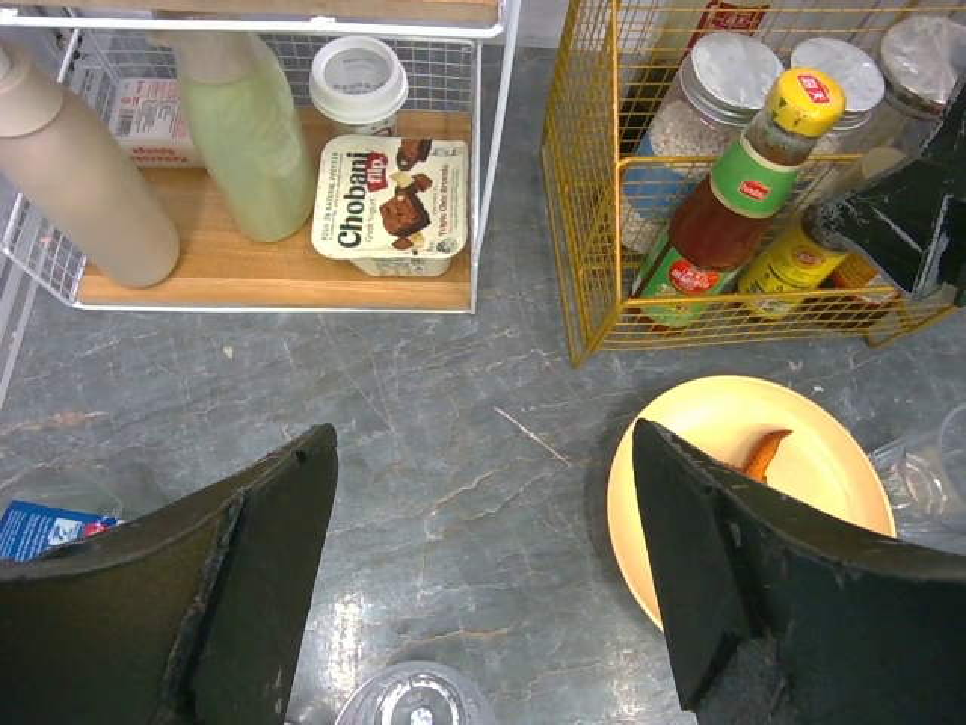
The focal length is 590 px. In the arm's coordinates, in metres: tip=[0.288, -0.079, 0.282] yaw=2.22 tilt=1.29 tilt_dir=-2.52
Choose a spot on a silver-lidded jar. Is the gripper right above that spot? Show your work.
Silver-lidded jar: at (833, 56)
Where the gripper would land: (456, 556)
Gap right in the image ~ 0.205 m
Gap up in the image ~ 0.252 m
Image right, in the arm's axes = (cos(yaw), sin(yaw)) = (cos(2.22), sin(2.22)) = (-0.605, 0.797)
Image up, in the arm's axes = (-sin(yaw), cos(yaw)) = (-0.797, -0.605)
Move = gap right * image right + gap up * image up = 0.205 * (-0.605, 0.797) + 0.252 * (-0.797, -0.605) = (-0.325, 0.011) m
New position = tip + move = (0.288, -0.079) + (-0.325, 0.011) = (-0.037, -0.068) m
Distance to move = sqrt((-0.325)**2 + 0.011**2) = 0.325 m
Lined up (within 0.02 m)? 0.325 >= 0.02, so no
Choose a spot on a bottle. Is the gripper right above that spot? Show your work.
Bottle: at (62, 157)
Where the gripper would land: (456, 556)
Gap right in the image ~ -0.227 m
Gap up in the image ~ 0.197 m
Image right, in the arm's axes = (cos(yaw), sin(yaw)) = (cos(2.22), sin(2.22)) = (-0.605, 0.797)
Image up, in the arm's axes = (-sin(yaw), cos(yaw)) = (-0.797, -0.605)
Move = gap right * image right + gap up * image up = -0.227 * (-0.605, 0.797) + 0.197 * (-0.797, -0.605) = (-0.020, -0.300) m
New position = tip + move = (0.288, -0.079) + (-0.020, -0.300) = (0.268, -0.379) m
Distance to move = sqrt((-0.020)**2 + (-0.300)**2) = 0.301 m
Lined up (within 0.02 m)? 0.301 >= 0.02, so no
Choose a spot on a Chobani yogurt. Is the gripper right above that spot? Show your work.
Chobani yogurt: at (390, 218)
Where the gripper would land: (456, 556)
Gap right in the image ~ -0.053 m
Gap up in the image ~ 0.225 m
Image right, in the arm's axes = (cos(yaw), sin(yaw)) = (cos(2.22), sin(2.22)) = (-0.605, 0.797)
Image up, in the arm's axes = (-sin(yaw), cos(yaw)) = (-0.797, -0.605)
Move = gap right * image right + gap up * image up = -0.053 * (-0.605, 0.797) + 0.225 * (-0.797, -0.605) = (-0.147, -0.178) m
New position = tip + move = (0.288, -0.079) + (-0.147, -0.178) = (0.141, -0.257) m
Distance to move = sqrt((-0.147)**2 + (-0.178)**2) = 0.231 m
Lined up (within 0.02 m)? 0.231 >= 0.02, so no
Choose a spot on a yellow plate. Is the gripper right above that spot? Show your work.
Yellow plate: at (719, 414)
Where the gripper would land: (456, 556)
Gap right in the image ~ 0.191 m
Gap up in the image ~ 0.098 m
Image right, in the arm's axes = (cos(yaw), sin(yaw)) = (cos(2.22), sin(2.22)) = (-0.605, 0.797)
Image up, in the arm's axes = (-sin(yaw), cos(yaw)) = (-0.797, -0.605)
Move = gap right * image right + gap up * image up = 0.191 * (-0.605, 0.797) + 0.098 * (-0.797, -0.605) = (-0.194, 0.093) m
New position = tip + move = (0.288, -0.079) + (-0.194, 0.093) = (0.094, 0.014) m
Distance to move = sqrt((-0.194)**2 + 0.093**2) = 0.215 m
Lined up (within 0.02 m)? 0.215 >= 0.02, so no
